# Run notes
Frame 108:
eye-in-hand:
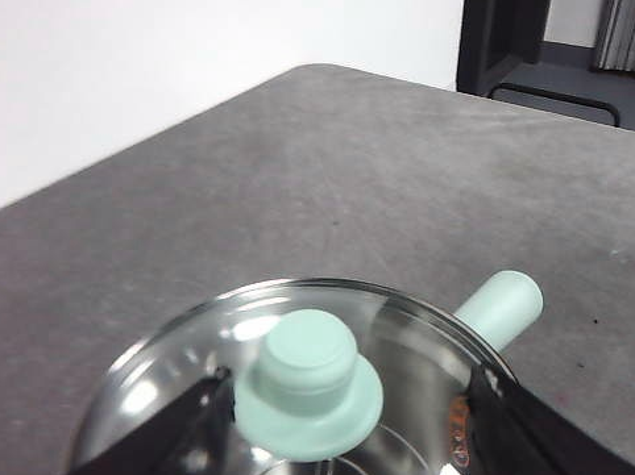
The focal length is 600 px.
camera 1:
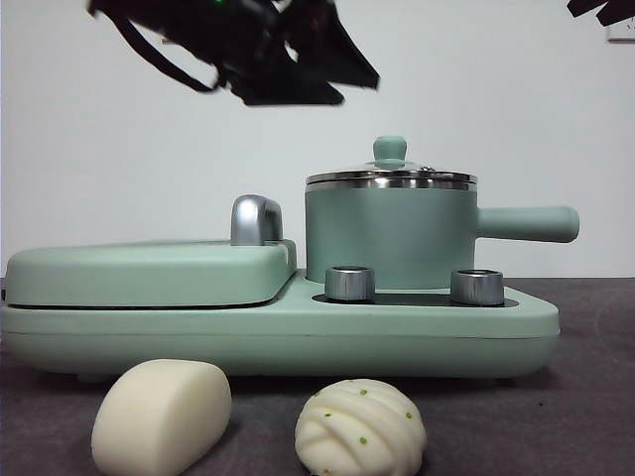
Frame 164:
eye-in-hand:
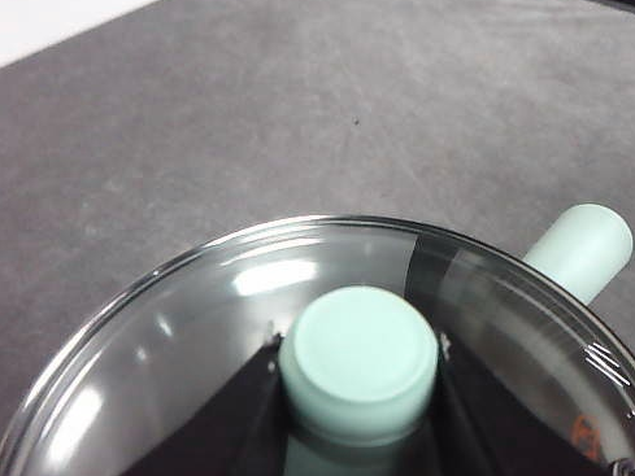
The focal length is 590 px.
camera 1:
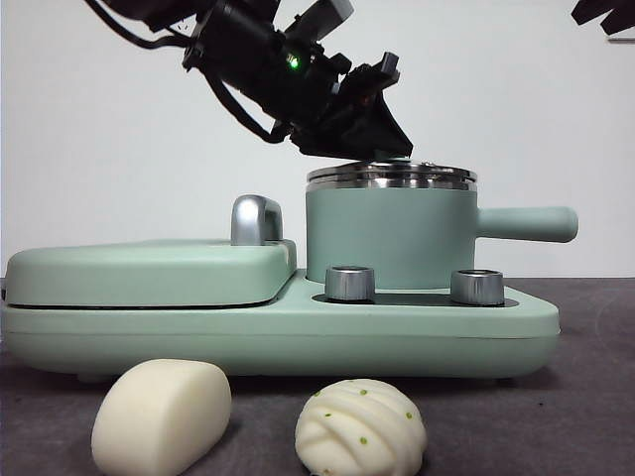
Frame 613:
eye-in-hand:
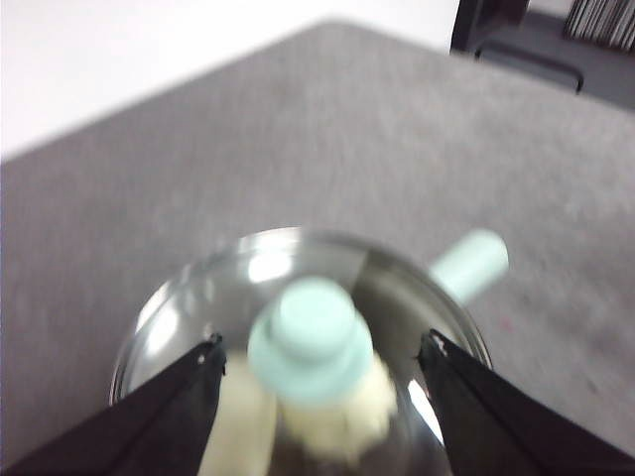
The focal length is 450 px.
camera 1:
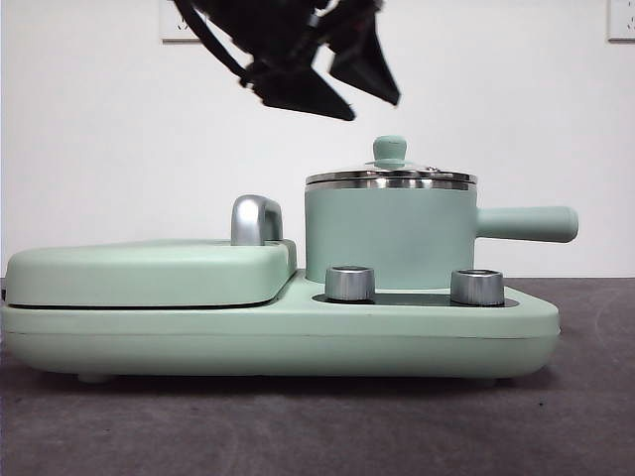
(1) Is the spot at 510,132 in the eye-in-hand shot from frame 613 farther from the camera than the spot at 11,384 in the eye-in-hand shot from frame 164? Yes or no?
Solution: yes
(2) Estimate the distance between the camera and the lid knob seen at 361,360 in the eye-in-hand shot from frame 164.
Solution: approx. 0.106 metres
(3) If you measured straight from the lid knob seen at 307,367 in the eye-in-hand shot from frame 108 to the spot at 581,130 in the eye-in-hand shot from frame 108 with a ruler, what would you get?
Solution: approx. 0.656 metres
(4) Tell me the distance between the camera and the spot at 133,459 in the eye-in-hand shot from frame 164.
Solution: approx. 0.164 metres
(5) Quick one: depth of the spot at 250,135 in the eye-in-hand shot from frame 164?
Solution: approx. 0.460 metres
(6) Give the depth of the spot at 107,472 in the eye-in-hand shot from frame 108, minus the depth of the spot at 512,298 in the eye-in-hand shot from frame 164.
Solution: -0.095 metres
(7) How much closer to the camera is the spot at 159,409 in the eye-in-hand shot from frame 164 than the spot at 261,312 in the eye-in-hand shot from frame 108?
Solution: 0.093 metres
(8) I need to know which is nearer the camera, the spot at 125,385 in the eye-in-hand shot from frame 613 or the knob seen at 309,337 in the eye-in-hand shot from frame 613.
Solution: the knob seen at 309,337 in the eye-in-hand shot from frame 613
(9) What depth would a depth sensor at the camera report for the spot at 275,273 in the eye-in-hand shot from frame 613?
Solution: approx. 0.244 metres
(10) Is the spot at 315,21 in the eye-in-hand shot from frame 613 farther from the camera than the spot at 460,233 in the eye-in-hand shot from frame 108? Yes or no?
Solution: yes
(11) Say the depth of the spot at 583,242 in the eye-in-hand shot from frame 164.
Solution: approx. 0.233 metres
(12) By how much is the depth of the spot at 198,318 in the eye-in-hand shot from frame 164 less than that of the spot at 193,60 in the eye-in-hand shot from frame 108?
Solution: 0.570 metres
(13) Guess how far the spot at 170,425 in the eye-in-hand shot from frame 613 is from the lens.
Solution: approx. 0.088 metres
